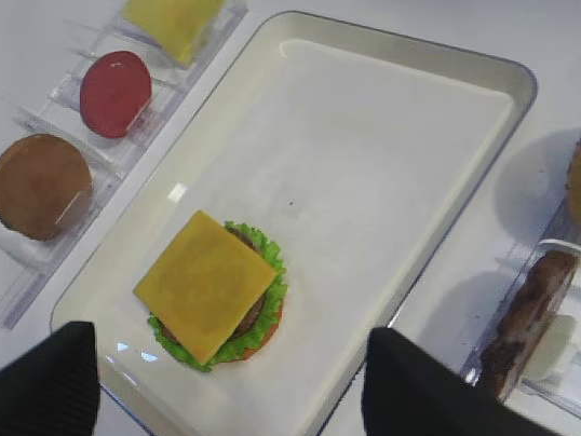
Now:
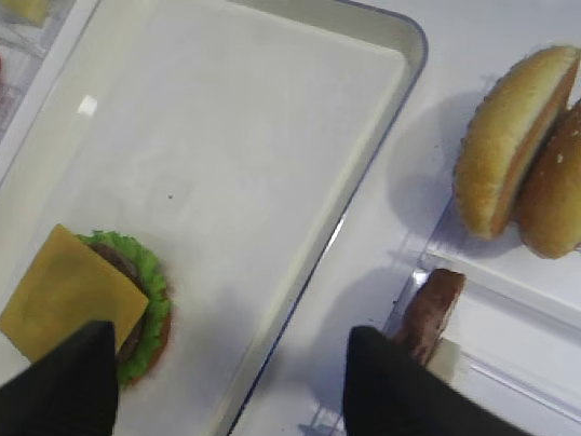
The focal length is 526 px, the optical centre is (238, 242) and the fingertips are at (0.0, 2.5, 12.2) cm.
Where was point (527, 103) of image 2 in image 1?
out of view
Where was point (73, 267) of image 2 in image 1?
[211, 245]
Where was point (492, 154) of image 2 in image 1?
out of view
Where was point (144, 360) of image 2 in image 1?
[260, 335]
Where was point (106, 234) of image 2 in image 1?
[235, 226]
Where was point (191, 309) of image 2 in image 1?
[304, 297]
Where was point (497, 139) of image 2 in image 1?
out of view
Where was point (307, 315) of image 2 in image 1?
[415, 310]
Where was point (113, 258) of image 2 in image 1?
[246, 241]
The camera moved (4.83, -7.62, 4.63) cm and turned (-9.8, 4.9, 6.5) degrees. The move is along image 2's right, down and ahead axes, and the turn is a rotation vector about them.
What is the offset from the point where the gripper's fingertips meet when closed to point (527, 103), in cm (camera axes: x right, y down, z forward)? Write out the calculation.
In image 1: out of view, so can't triangulate
Depth by eye ≈ 21.9 cm
Right of the camera = (x − centre x) × depth ÷ focal length = (527 − 238) × 21.9 ÷ 526 = 12.0 cm
Down from the camera = (y − centre y) × depth ÷ focal length = (103 − 242) × 21.9 ÷ 526 = -5.8 cm
Offset = (right, down, depth) − fingertips = (12.0, -5.8, 21.9) − (0.0, 2.5, 12.2) = (12.0, -8.3, 9.7) cm
Between the fingers? no
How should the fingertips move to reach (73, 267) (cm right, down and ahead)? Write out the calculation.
In image 1: (211, 245)
Lens distortion: small
Without the rotation = (211, 245) rotated by (9.8, -4.9, -6.5) degrees = (160, 160)
Parallax in y = 160 − 267 = -107 px
Pixels from centre = 160 − 242 = -82 px
Depth = (focal length × move down − pixels from centre × move ahead) ÷ parallax = (526 × (-7.62) − (-82) × 4.63) ÷ (-107) = (-4008.12 − (-379.66)) ÷ (-107) = -3628.46 ÷ (-107) = 33.9 cm
Right of the camera = (x − centre x) × depth ÷ focal length = (73 − 238) × 33.9 ÷ 526 = -10.6 cm
Down from the camera = (y − centre y) × depth ÷ focal length = (267 − 242) × 33.9 ÷ 526 = 1.6 cm
Offset = (right, down, depth) − fingertips = (-10.6, 1.6, 33.9) − (0.0, 2.5, 12.2) = (-10.6, -0.9, 21.7) cm
Between the fingers? no
